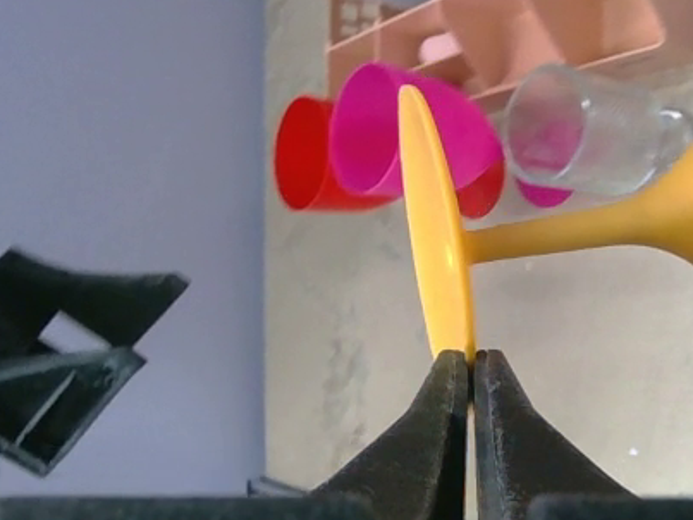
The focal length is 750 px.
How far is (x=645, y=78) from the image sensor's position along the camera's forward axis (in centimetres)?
48.1

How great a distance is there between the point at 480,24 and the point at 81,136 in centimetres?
54.4

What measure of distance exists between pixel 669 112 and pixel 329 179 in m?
0.226

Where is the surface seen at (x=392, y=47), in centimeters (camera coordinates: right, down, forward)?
(4.0, -17.3, 61.7)

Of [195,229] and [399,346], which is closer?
[399,346]

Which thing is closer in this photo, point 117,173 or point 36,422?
point 36,422

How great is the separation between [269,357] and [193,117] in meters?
0.312

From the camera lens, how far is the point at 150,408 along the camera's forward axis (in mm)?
930

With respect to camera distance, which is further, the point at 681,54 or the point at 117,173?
the point at 117,173

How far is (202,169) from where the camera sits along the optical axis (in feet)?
3.223

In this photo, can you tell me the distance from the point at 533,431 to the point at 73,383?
0.379 m

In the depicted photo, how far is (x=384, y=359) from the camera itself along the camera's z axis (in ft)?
2.436

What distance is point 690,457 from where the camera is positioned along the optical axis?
0.439 meters

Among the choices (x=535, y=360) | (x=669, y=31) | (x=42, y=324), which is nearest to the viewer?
(x=669, y=31)

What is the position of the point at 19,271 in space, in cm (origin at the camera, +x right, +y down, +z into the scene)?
(-20.1, 0.8, 51.0)

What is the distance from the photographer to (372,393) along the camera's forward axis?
76.1 cm

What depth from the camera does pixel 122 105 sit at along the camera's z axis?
3.095 ft

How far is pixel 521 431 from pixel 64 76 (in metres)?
0.914

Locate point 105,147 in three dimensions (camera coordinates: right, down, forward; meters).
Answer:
(-0.272, -0.130, 0.929)

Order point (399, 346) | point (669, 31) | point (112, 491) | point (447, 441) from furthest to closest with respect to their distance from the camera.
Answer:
1. point (112, 491)
2. point (399, 346)
3. point (669, 31)
4. point (447, 441)

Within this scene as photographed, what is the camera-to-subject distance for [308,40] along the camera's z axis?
90.8cm

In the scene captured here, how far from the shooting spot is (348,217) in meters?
0.813

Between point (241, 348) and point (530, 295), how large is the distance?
0.507 metres
